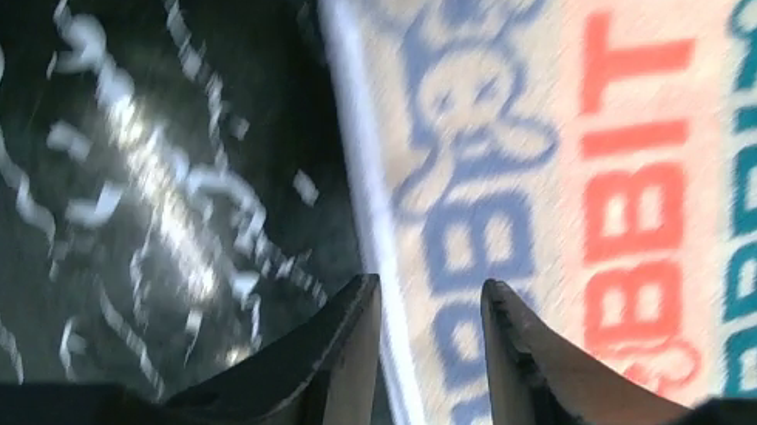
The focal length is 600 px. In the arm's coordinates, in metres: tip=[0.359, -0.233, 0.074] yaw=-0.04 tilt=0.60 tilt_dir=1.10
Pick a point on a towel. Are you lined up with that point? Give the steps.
Towel: at (663, 130)
Going straight down, the gripper lands at: (386, 225)
Offset right in the picture ≈ 0.099 m
Offset up in the picture ≈ 0.029 m
Picture right, in the arm's axes = (cos(yaw), sin(yaw)) = (cos(-0.04), sin(-0.04)) = (0.999, -0.040)
Picture up, in the arm's axes = (-sin(yaw), cos(yaw)) = (0.040, 0.999)
Move = offset right × picture right + offset up × picture up = 0.099 × (0.999, -0.040) + 0.029 × (0.040, 0.999) = (0.100, 0.025) m
Goal = tip + move = (0.359, -0.233) + (0.100, 0.025) = (0.459, -0.208) m
Distance to move = √(0.100² + 0.025²) = 0.103 m
Lined up (within 0.02 m)? 0.103 ≥ 0.02, so no
